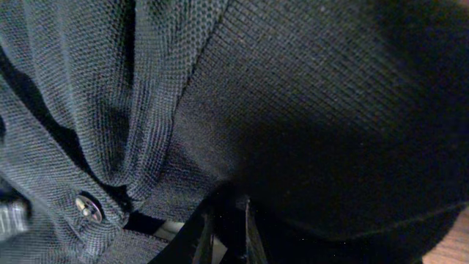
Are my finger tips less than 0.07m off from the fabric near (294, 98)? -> yes
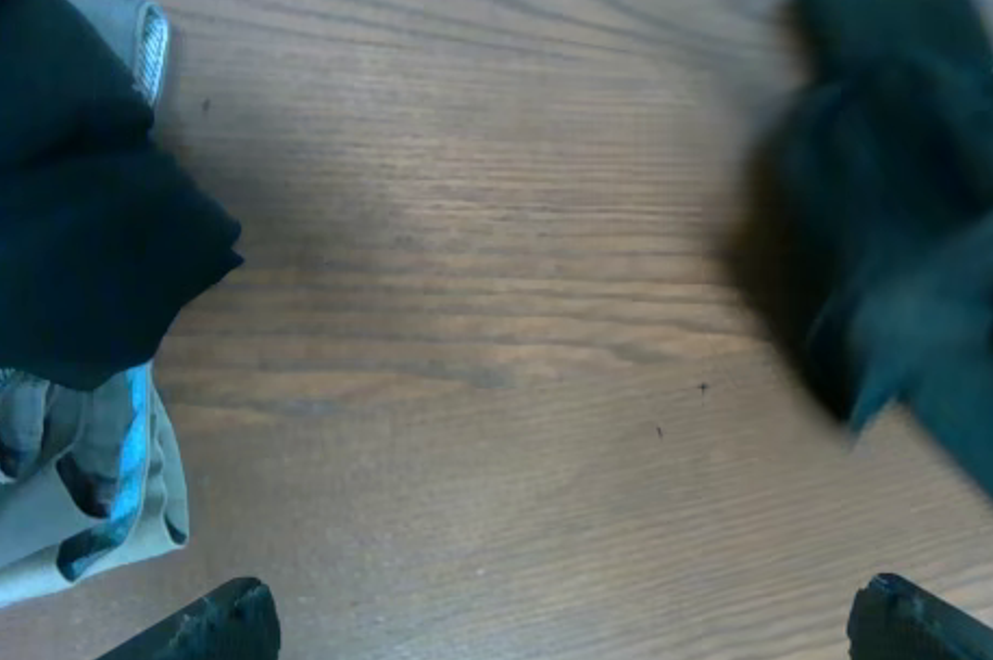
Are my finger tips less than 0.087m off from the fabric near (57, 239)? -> no
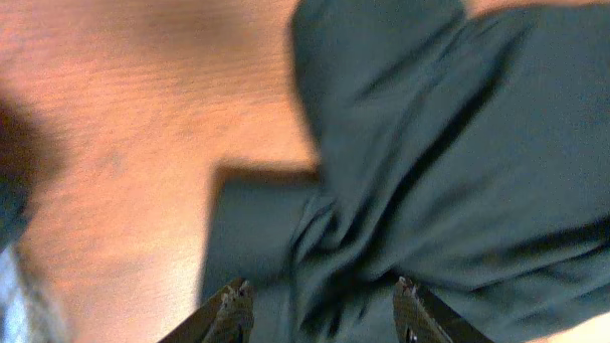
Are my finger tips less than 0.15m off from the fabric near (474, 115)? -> no
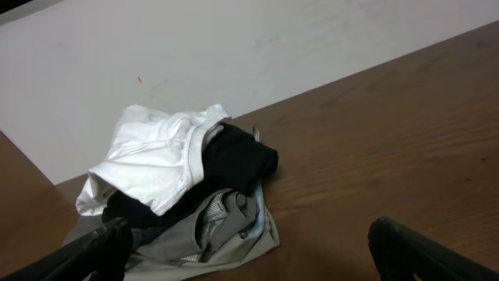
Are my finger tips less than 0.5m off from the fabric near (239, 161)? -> yes
